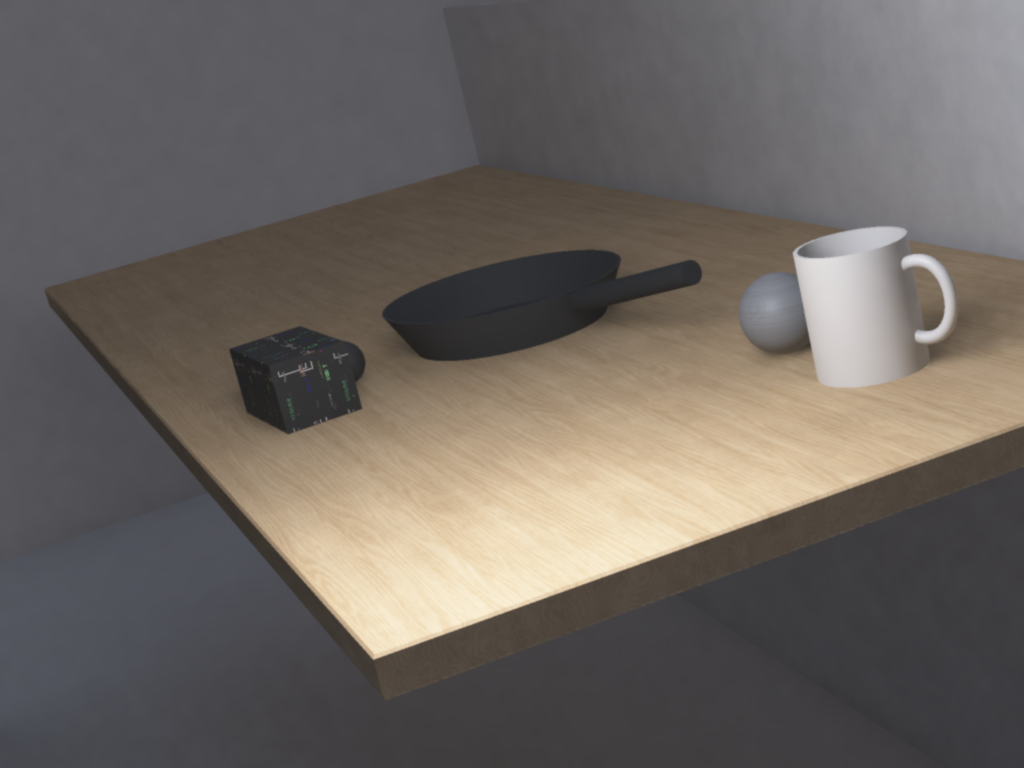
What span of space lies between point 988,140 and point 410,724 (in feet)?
4.125

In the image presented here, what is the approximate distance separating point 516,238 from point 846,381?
960mm

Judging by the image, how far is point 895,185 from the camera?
181.4 cm

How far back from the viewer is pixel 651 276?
1.621m

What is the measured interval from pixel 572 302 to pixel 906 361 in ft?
1.366

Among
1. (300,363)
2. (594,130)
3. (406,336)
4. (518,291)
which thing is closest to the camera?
(300,363)

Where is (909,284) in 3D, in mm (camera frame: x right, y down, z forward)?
(294, -74, 1382)

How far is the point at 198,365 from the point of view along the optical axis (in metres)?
2.015

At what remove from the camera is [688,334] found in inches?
65.17

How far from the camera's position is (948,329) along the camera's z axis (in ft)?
4.493

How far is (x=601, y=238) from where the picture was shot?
2.177 meters

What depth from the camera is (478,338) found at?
5.679 feet

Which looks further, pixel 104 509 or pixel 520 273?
pixel 104 509

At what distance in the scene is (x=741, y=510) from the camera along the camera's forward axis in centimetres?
119.4

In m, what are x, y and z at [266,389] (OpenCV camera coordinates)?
(-0.218, 0.005, 1.659)

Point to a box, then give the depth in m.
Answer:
(296, 379), 1.639 m

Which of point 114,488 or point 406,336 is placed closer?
point 406,336

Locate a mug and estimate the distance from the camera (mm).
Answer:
(868, 306), 1369 mm

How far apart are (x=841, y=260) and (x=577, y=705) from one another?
1.238 m
